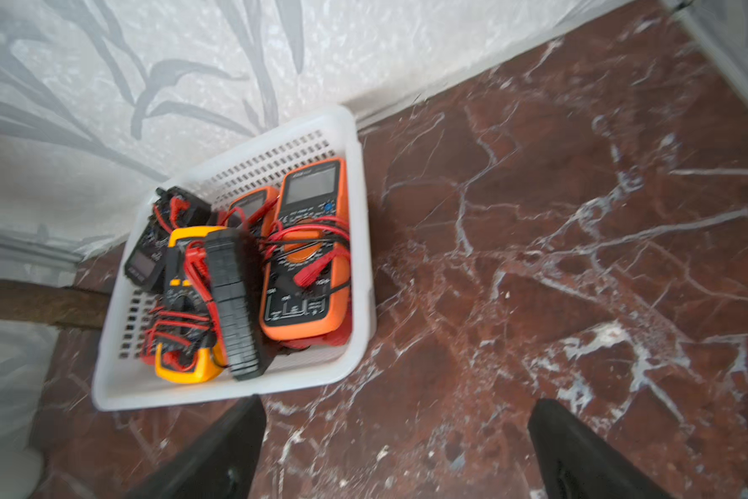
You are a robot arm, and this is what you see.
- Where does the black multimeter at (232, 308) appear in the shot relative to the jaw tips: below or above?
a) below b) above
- b) above
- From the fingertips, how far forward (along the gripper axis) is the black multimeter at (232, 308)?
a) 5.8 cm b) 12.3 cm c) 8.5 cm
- b) 12.3 cm
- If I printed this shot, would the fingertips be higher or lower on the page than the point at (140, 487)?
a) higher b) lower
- a) higher
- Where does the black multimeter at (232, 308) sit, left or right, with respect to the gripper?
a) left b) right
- a) left
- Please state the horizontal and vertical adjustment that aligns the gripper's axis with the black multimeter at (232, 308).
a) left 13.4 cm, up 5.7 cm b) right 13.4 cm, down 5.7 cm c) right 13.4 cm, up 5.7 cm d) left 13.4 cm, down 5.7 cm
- d) left 13.4 cm, down 5.7 cm
